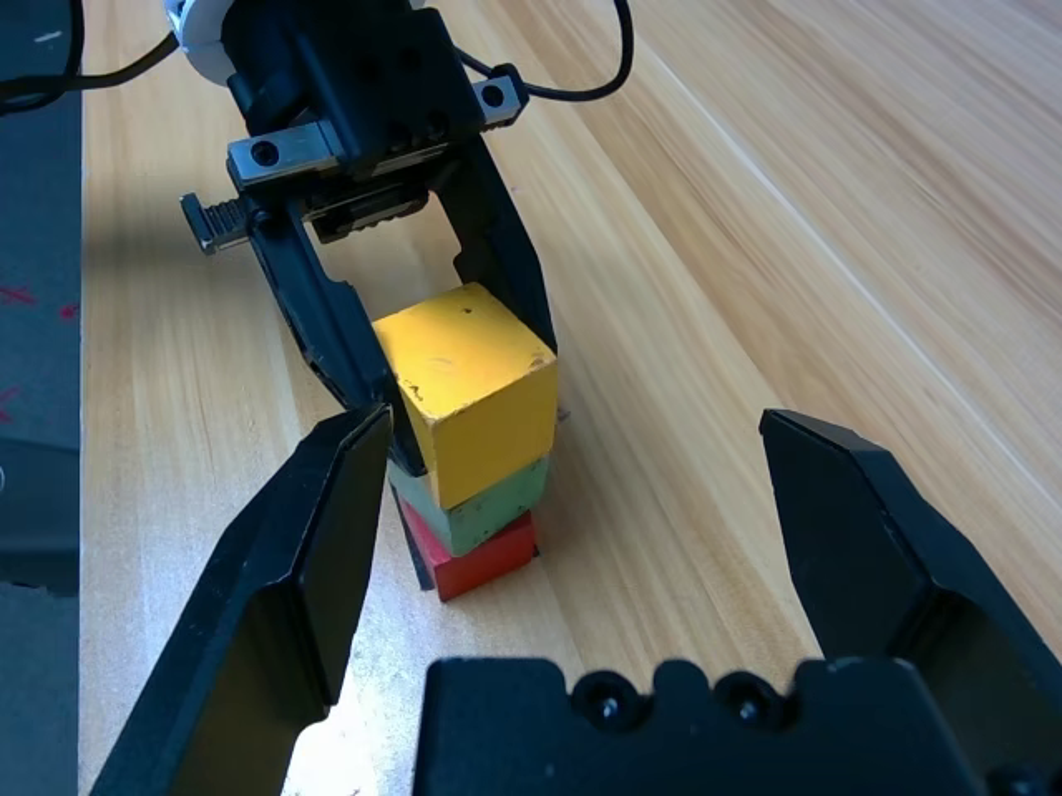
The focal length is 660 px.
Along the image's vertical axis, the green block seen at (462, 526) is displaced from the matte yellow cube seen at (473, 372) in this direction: down.
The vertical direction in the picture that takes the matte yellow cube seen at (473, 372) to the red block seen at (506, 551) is down.
